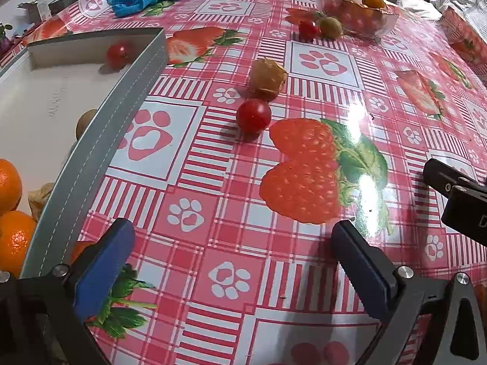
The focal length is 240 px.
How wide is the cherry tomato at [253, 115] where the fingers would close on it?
0.021 m
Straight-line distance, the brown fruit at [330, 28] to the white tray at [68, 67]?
0.298 m
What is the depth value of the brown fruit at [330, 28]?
0.227 m
